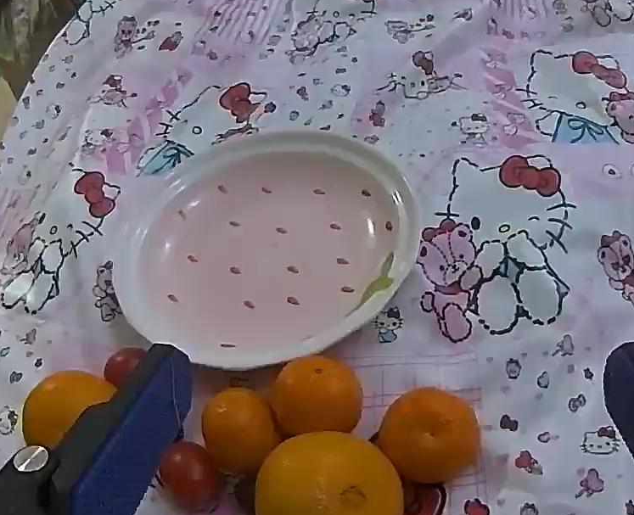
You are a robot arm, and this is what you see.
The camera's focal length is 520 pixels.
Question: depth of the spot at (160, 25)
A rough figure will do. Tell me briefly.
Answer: I'd say 55 centimeters.

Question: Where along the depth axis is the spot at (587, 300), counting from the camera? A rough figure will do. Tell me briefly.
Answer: Maybe 26 centimeters.

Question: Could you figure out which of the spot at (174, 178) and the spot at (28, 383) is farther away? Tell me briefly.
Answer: The spot at (174, 178) sits farther back.

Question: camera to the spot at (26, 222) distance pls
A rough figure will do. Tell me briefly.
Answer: Close to 39 centimeters.

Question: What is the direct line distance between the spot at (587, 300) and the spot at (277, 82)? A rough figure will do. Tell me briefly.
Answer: roughly 34 centimeters

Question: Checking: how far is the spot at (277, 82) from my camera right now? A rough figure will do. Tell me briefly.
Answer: Looks like 47 centimeters.

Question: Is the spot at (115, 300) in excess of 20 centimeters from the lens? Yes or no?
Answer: yes

